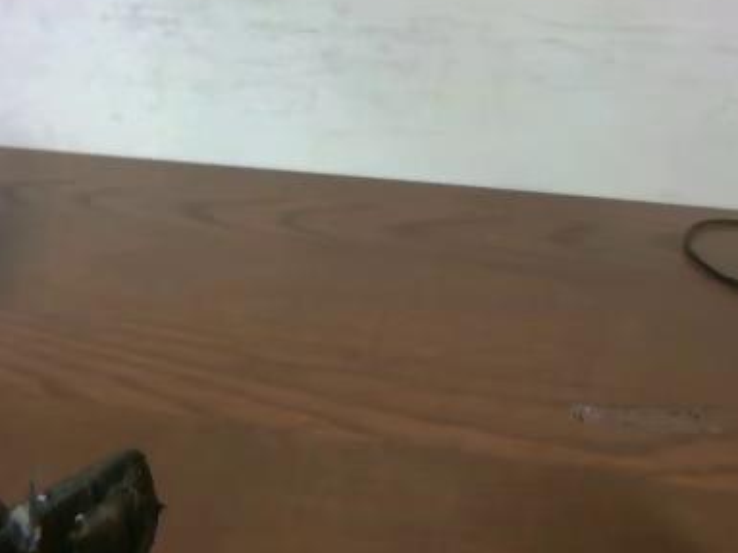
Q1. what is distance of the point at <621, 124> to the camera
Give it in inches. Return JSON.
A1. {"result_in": 21.4}

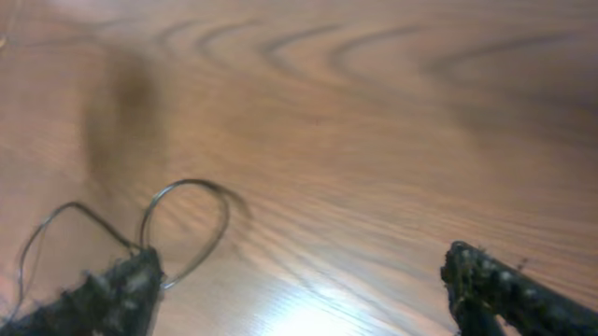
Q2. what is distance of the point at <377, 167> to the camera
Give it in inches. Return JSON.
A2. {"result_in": 11.6}

